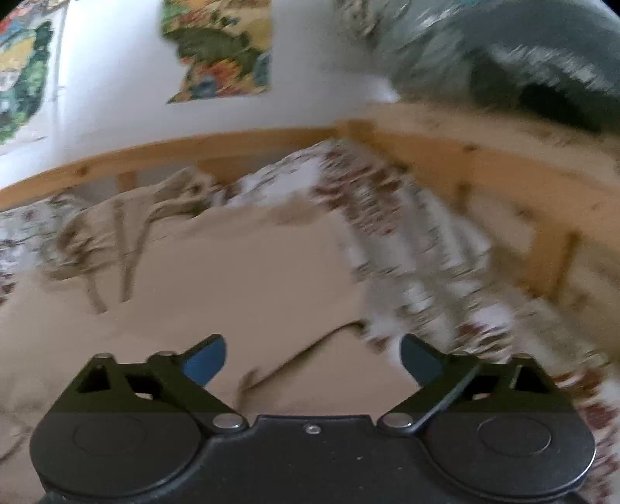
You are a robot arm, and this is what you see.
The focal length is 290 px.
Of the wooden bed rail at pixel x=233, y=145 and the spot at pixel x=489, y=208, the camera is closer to the spot at pixel x=489, y=208.
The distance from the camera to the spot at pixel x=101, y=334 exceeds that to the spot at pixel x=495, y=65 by 0.08 meters.
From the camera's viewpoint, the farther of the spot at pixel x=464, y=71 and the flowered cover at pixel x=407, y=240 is the flowered cover at pixel x=407, y=240.
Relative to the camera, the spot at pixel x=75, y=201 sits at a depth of 0.49 meters.
